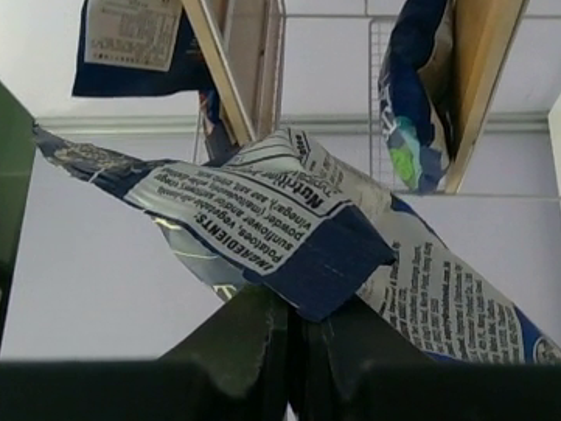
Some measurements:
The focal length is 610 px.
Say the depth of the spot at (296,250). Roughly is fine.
Estimated at 0.10 meters.
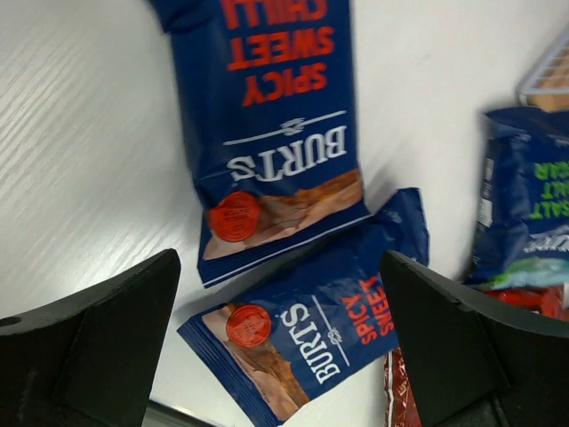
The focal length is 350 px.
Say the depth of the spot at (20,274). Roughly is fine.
Estimated at 0.19 meters.
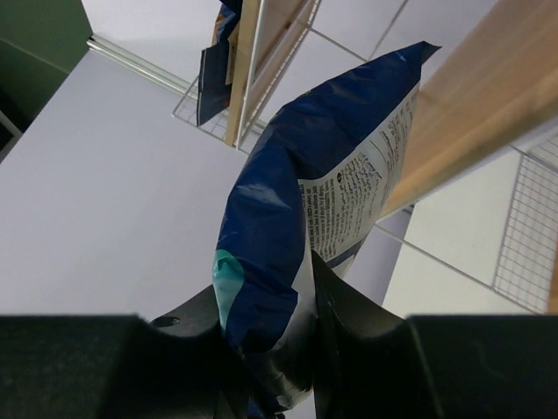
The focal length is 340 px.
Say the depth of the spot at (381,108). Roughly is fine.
Estimated at 0.14 meters.
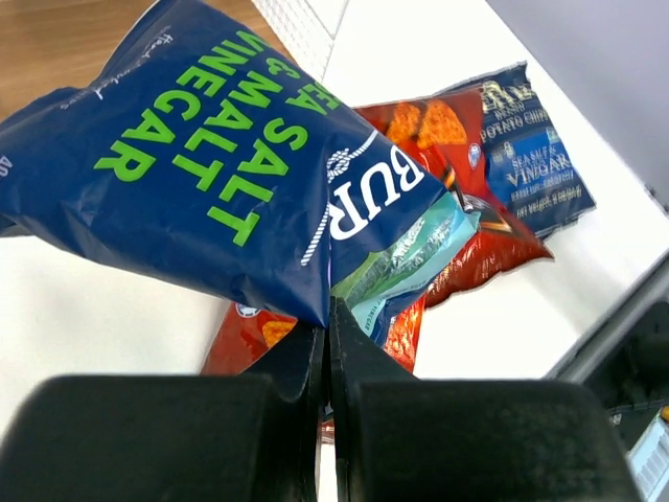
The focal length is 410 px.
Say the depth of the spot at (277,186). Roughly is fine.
Estimated at 0.12 meters.
